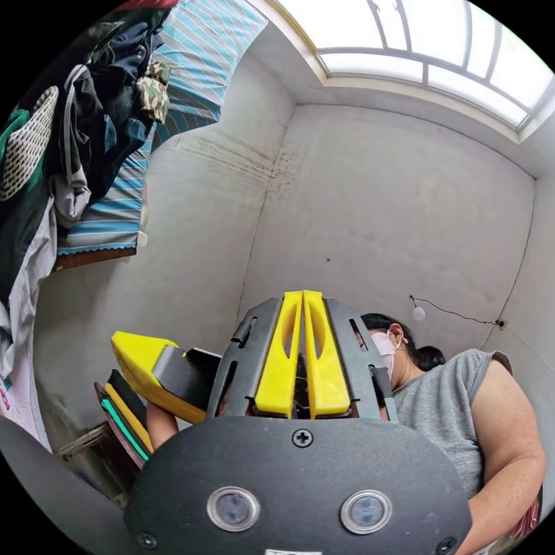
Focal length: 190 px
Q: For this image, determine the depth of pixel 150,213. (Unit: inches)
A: roughly 56.4 in
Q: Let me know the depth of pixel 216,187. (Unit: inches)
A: roughly 73.8 in
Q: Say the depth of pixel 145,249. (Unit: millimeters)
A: roughly 1510 mm
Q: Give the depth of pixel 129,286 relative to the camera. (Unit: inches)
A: roughly 58.3 in
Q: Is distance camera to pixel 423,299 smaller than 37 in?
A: nope
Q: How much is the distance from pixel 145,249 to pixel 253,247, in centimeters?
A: roughly 149.2 cm
